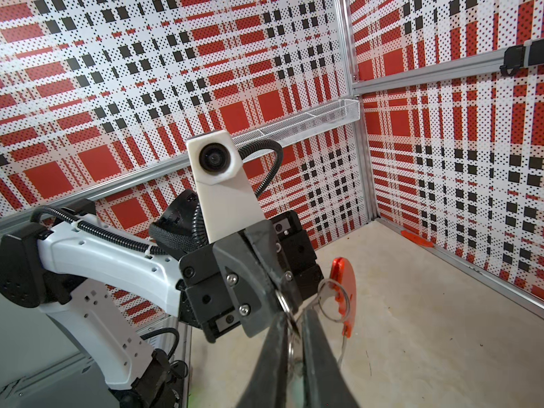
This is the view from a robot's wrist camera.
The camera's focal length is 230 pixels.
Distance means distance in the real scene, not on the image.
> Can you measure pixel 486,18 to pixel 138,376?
Looks like 33.1 in.
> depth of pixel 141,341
The camera is 17.3 in from pixel 141,341.
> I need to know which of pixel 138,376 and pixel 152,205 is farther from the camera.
Pixel 152,205 is more distant.
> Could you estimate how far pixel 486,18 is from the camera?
Pixel 486,18 sits about 14.3 in away.
